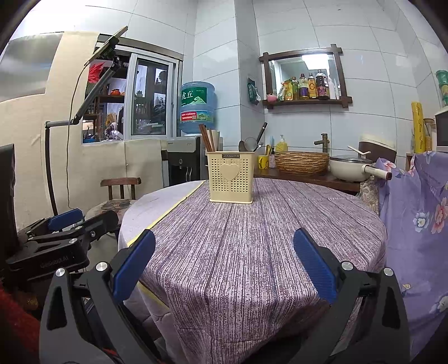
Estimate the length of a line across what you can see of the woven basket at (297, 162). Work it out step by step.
Real span ≈ 12.9 cm
Edge pixels: (301, 174), (302, 151)
Span in pixels = √((302 − 301)² + (174 − 151)²) = 23 px
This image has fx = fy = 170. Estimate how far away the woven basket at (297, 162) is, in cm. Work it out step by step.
Depth = focal length × real span / span in pixels = 170 × 12.9 / 23 = 95.3 cm
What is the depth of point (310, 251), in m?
0.09
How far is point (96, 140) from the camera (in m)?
0.93
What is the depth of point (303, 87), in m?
1.09
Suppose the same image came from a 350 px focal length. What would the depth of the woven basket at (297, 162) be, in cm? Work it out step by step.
Depth = focal length × real span / span in pixels = 350 × 12.9 / 23 = 196.3 cm
